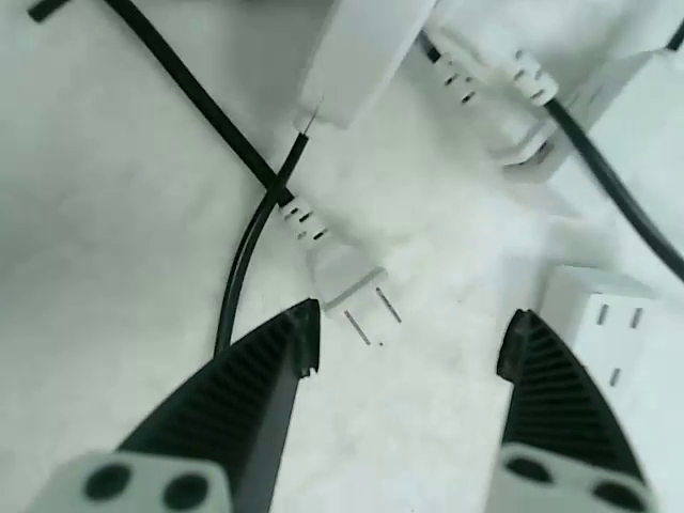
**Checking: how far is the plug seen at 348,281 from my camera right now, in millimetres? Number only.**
150

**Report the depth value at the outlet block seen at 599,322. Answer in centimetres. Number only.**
15.8

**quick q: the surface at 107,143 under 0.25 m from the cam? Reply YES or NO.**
YES

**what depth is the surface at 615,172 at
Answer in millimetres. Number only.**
136

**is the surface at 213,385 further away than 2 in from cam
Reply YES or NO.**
YES

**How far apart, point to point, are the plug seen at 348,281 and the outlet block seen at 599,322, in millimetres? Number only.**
83

